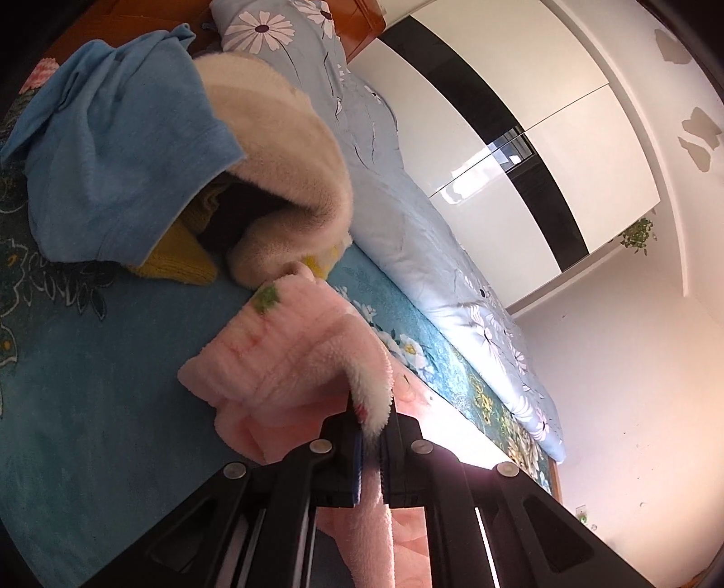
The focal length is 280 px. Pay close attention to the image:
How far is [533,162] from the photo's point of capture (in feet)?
4.301

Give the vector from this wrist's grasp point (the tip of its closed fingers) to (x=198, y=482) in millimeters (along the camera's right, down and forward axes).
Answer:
(-116, 78, 12)

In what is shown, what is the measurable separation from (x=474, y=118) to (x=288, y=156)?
1.671 meters

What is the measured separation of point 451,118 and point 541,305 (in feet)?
8.973

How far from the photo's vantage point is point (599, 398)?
1725mm

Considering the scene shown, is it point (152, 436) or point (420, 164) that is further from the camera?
point (420, 164)

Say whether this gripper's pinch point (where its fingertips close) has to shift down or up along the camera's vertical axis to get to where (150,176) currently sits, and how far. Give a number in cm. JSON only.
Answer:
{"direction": "up", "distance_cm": 11.5}

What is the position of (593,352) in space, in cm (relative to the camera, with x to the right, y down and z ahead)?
(224.1, 32.9, 207.2)

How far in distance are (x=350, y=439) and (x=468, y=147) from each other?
1.775m

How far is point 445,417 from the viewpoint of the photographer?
15.95 inches

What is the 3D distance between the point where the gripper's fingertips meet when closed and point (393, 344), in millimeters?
316

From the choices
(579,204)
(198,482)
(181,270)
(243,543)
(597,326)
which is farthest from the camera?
(597,326)

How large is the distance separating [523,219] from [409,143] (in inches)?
34.85

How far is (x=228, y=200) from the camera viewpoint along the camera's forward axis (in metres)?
0.219

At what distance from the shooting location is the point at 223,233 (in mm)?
237

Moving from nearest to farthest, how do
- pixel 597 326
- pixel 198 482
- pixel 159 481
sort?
pixel 159 481, pixel 198 482, pixel 597 326

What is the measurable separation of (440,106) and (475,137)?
0.921ft

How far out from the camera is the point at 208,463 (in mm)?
156

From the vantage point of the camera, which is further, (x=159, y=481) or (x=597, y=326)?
(x=597, y=326)

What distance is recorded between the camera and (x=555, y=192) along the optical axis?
137.8 centimetres

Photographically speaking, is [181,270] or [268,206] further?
[268,206]

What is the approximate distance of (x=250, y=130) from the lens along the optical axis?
0.154 metres

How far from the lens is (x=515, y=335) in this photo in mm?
1337

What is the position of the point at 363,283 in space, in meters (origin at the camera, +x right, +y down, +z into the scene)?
(-0.006, -0.061, 0.475)

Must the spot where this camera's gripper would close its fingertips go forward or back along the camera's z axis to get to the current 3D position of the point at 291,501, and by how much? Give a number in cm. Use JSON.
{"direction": "back", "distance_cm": 7.6}

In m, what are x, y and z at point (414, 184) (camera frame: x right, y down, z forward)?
(0.238, -0.673, 1.265)

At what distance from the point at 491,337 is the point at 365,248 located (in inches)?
19.18
